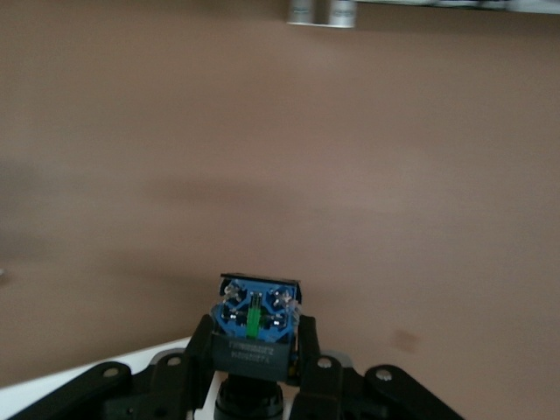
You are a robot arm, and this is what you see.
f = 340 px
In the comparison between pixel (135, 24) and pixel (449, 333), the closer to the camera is pixel (449, 333).
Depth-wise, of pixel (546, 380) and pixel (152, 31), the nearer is pixel (546, 380).
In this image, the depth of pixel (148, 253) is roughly 18.4 in.
